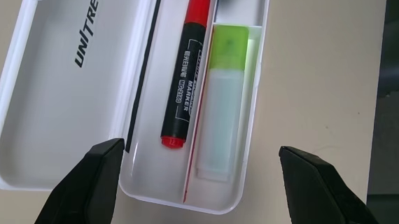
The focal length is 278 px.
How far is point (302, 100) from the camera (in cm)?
19.8
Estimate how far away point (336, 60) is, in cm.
20.0
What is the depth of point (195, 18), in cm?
20.7
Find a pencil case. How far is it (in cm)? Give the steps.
Position in the image: (65, 113)
Endpoints: (4, 65), (255, 95)
Size in the image = sqrt((255 - 4)**2 + (95 - 65)**2) = 253 px
True size ~ 15.5 cm
Distance from the camera = focal length * true size / size in the image = 278 * 15.5 / 253 = 17.0 cm
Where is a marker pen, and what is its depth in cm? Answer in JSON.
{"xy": [184, 78], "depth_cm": 19.8}
